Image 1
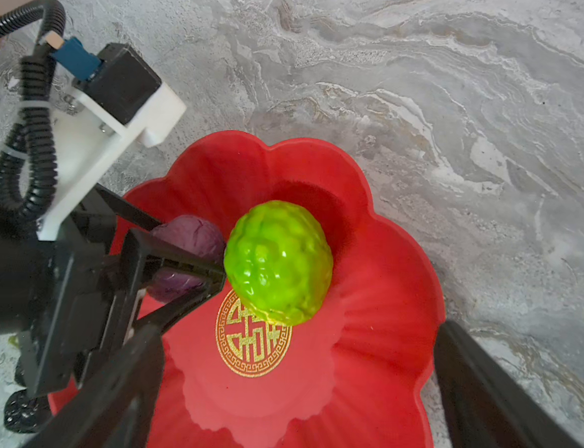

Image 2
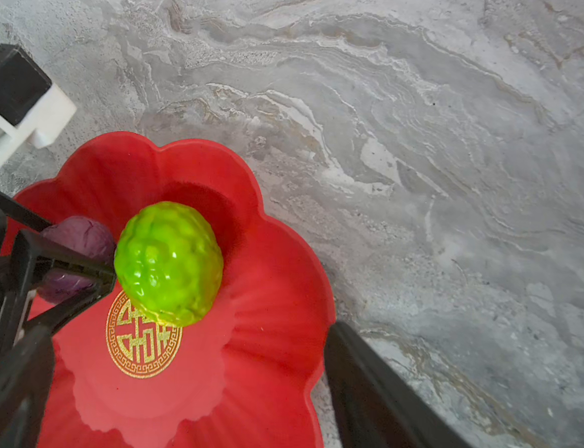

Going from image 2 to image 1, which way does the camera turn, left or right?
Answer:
Left
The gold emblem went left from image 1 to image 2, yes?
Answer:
Yes
